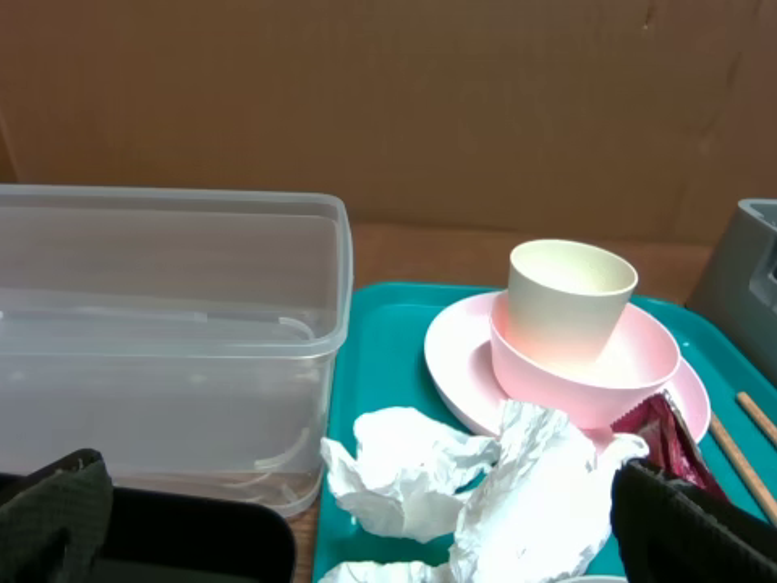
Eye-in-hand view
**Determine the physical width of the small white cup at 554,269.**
6.6 centimeters

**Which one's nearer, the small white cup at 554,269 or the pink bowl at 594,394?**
the pink bowl

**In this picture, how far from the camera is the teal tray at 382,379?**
37.0 centimeters

